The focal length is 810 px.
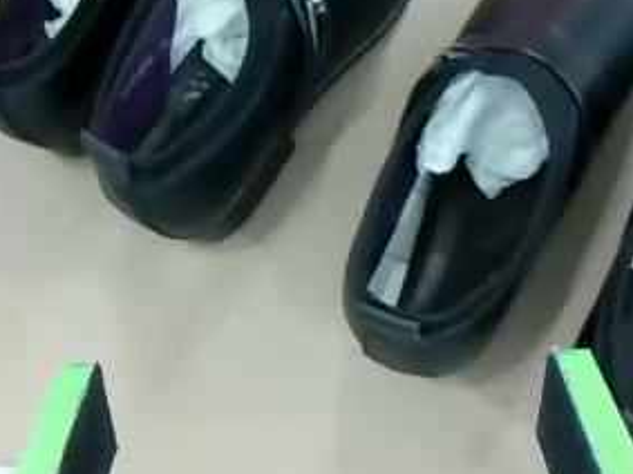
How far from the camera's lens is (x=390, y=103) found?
0.406m

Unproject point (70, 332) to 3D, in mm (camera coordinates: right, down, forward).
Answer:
(-133, 54, 428)

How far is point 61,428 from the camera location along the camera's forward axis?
0.385 ft

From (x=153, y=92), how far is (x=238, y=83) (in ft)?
0.138

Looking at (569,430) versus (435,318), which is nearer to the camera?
(569,430)

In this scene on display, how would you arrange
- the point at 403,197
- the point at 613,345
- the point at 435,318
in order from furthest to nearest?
1. the point at 403,197
2. the point at 435,318
3. the point at 613,345

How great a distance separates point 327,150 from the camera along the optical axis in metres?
0.411

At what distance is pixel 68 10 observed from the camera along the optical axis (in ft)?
1.227

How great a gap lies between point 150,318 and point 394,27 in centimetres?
19.8

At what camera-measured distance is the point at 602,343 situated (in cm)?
27.6

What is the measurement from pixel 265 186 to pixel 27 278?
0.151 metres

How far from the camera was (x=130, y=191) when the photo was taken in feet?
1.118

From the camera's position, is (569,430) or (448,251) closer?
(569,430)

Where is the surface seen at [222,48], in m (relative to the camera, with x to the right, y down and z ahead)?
(-0.042, -0.085, 0.358)

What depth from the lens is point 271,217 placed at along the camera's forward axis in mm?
411

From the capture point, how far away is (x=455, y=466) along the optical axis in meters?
0.363

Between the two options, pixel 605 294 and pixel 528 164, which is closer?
pixel 605 294

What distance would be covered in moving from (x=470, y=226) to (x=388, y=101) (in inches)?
4.14

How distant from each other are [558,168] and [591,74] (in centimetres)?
4.8

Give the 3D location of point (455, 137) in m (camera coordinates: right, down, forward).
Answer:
(0.055, -0.039, 0.320)

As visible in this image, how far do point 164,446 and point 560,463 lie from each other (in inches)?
12.09

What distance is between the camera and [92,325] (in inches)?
16.75

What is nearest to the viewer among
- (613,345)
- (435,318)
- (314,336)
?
(613,345)
